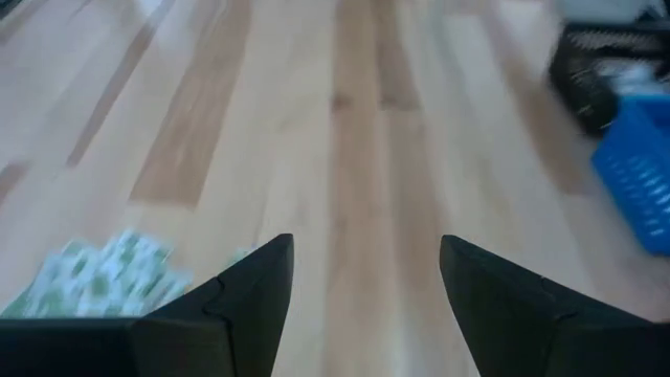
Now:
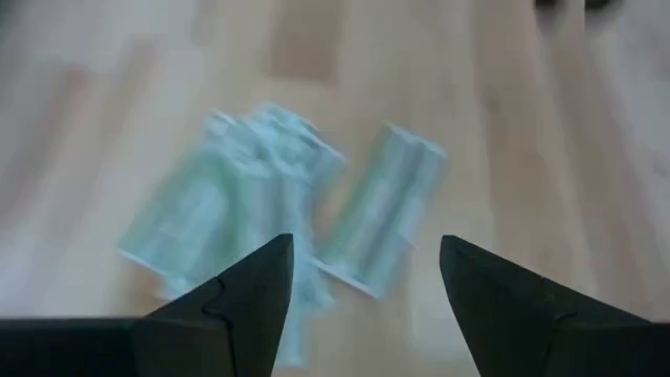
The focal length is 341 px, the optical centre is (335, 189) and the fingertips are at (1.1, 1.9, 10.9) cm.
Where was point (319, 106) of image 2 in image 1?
[177, 230]
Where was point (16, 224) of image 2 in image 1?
out of view
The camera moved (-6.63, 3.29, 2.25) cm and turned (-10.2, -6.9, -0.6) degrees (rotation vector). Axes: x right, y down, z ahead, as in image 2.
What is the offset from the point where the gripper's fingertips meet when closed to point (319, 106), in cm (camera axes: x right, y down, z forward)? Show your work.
In image 1: (177, 230)
Lens distortion: small
With the camera's turn undone = (177, 230) rotated by (10.2, 6.9, 0.6) degrees = (225, 167)
Shift in x = 225 - 319 = -94 px
Pixels from centre = 225 - 335 = -110 px
Depth = (focal length * move right - pixels from centre * move ahead) / shift = (341 * (-6.63) - (-110) * 2.25) / (-94) = (-2260.83 - (-247.5)) / (-94) = -2013.33 / (-94) = 21.4 cm
Right of the camera = (x - centre x) * depth / focal length = (319 - 335) * 21.4 / 341 = -1.0 cm
Down from the camera = (y - centre y) * depth / focal length = (106 - 189) * 21.4 / 341 = -5.2 cm
From the fingertips = (right, down, depth) - fingertips = (-1.0, -5.2, 21.4) - (1.1, 1.9, 10.9) = (-2.1, -7.1, 10.5) cm
Between the fingers? no
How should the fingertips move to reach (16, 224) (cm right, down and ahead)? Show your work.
In image 1: out of view, so can't triangulate
Estimated depth ≈ 17.7 cm
Right of the camera ≈ -16.8 cm
Down from the camera ≈ 1.8 cm
From the fingertips = (right, down, depth) - fingertips = (-16.8, 1.8, 17.7) - (1.1, 1.9, 10.9) = (-17.9, -0.1, 6.8) cm
Between the fingers? no
